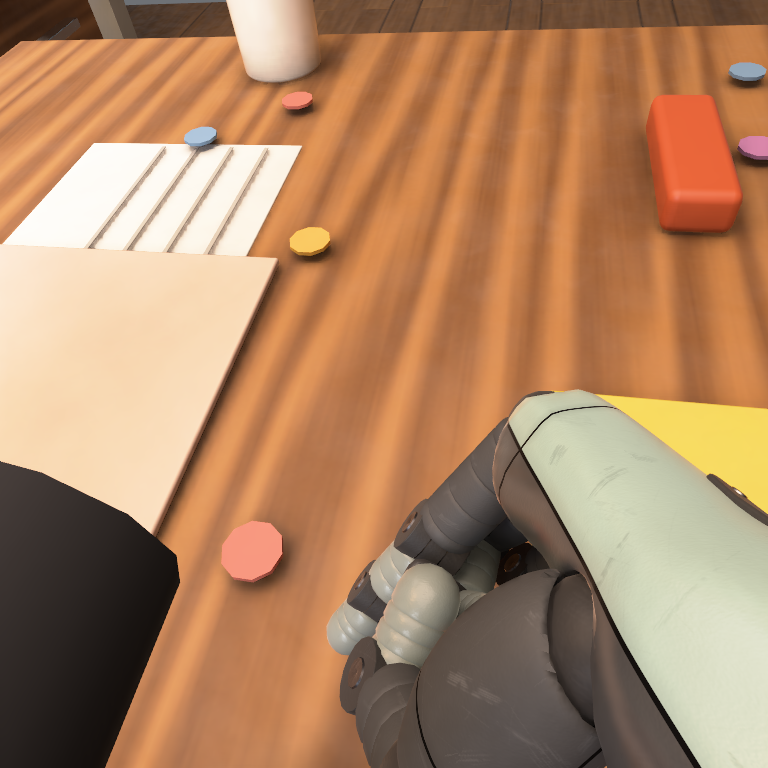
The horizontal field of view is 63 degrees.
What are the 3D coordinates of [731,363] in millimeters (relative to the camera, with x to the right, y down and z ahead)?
(209, -12, 373)

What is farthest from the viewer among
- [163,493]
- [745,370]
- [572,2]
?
[572,2]

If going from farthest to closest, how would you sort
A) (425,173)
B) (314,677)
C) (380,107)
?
1. (380,107)
2. (425,173)
3. (314,677)

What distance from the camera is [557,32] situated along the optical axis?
69.6 cm

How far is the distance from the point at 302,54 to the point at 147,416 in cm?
47.0

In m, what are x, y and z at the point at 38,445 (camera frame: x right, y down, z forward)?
(-0.207, 0.037, 0.372)

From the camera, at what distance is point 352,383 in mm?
391

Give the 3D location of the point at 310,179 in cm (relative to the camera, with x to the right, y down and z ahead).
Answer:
(-6.5, -18.0, 54.8)

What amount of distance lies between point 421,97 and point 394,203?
0.18 m

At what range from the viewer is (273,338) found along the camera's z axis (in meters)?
0.42

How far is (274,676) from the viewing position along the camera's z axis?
11.12 inches

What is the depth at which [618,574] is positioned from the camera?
0.282 ft

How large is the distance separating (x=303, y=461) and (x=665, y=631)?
0.29 metres

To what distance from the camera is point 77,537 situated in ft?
0.14

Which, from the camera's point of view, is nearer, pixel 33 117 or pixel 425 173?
pixel 425 173

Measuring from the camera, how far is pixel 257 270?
1.508ft

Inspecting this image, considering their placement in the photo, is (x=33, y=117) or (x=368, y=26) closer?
(x=33, y=117)

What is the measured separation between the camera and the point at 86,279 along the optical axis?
1.547 ft

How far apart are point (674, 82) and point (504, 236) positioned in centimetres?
28.9

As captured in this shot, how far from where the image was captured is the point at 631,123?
1.832ft

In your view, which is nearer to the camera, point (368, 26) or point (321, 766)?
point (321, 766)

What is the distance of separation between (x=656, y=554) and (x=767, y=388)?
13.10 inches

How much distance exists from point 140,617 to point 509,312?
39.1cm
